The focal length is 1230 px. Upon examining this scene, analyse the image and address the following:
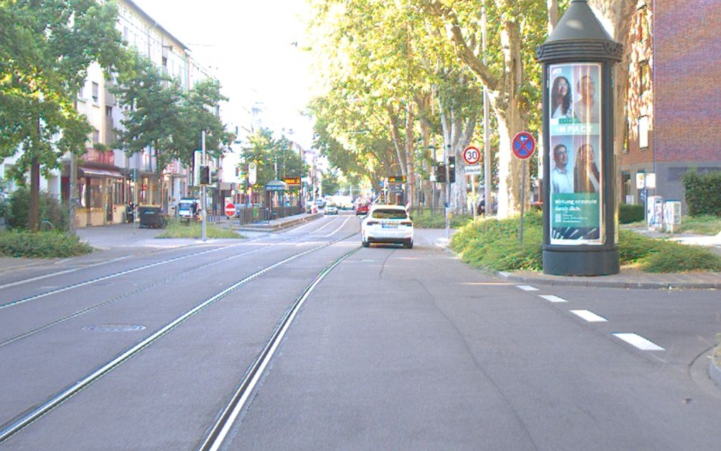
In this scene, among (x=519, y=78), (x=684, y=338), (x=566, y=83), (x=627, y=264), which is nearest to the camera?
(x=684, y=338)

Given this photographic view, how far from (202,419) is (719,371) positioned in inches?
178

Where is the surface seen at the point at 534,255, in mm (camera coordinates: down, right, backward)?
(603, 3729, -26251)

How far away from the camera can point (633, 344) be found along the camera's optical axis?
12788mm

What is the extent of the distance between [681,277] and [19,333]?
1233cm

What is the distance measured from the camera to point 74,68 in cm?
4019

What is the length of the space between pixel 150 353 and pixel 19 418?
3733 millimetres

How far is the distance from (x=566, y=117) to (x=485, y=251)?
7.78 meters

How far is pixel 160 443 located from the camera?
785 cm

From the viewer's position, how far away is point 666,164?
226ft

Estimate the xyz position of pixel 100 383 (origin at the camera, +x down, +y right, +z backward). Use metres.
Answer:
(1.28, -2.21, -10.59)

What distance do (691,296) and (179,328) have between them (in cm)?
810

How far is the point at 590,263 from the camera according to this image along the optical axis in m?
23.8

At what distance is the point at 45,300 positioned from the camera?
20.2m

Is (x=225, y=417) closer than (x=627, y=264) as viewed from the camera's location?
Yes

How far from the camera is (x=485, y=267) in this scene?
28.5 metres

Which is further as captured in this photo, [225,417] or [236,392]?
[236,392]

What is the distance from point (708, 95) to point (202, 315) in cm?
5694

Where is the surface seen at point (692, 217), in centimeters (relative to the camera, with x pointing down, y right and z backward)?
(-39, 1603, -5860)

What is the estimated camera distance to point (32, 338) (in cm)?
1457

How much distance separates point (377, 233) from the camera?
42139mm

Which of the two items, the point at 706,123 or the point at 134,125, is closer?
the point at 706,123

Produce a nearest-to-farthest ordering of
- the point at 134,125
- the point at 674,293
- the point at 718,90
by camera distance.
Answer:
the point at 674,293 → the point at 718,90 → the point at 134,125
